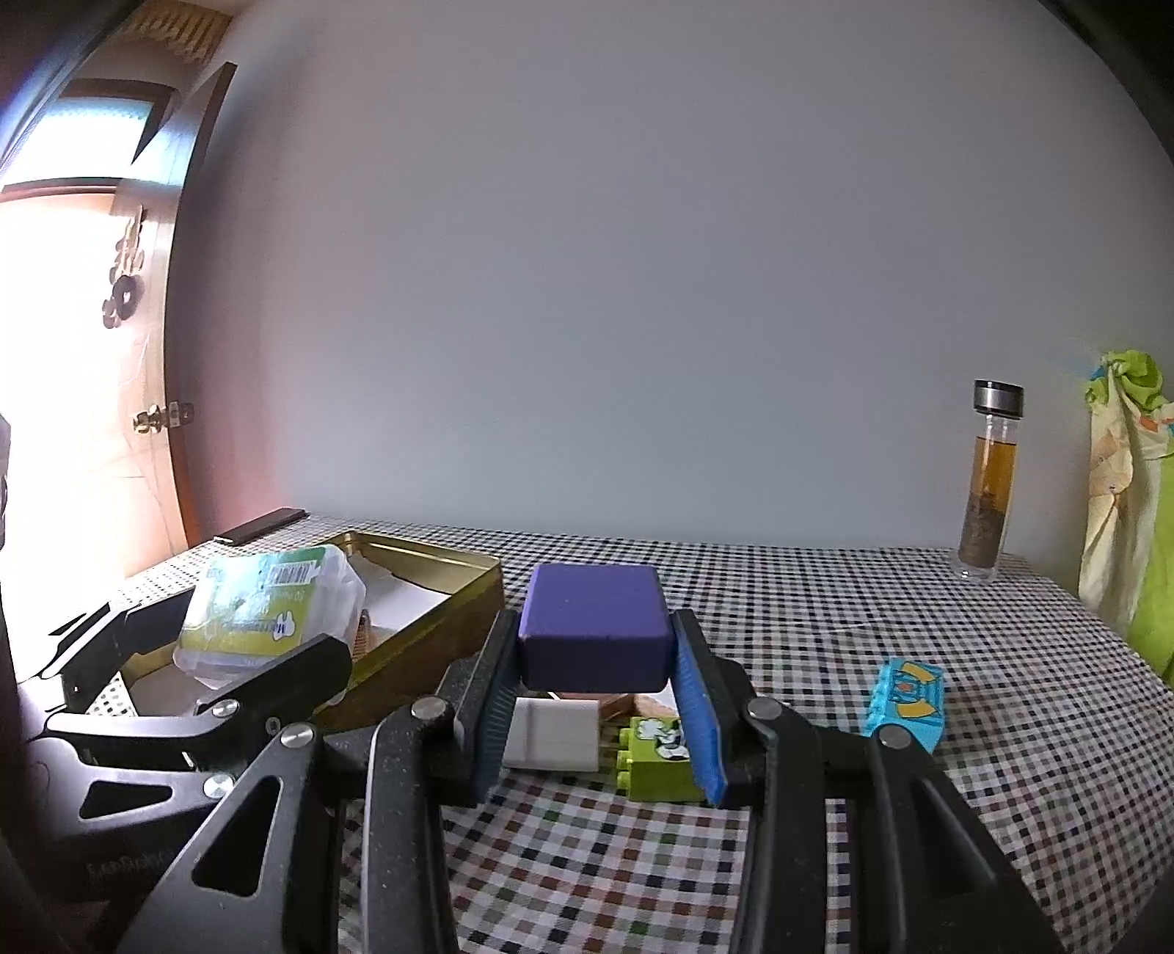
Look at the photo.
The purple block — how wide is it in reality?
I'd say 0.037 m.
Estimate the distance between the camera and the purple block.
About 0.106 m.
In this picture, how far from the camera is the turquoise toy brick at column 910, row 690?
Maybe 0.185 m.
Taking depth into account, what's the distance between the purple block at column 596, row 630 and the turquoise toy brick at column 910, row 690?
roughly 0.202 m
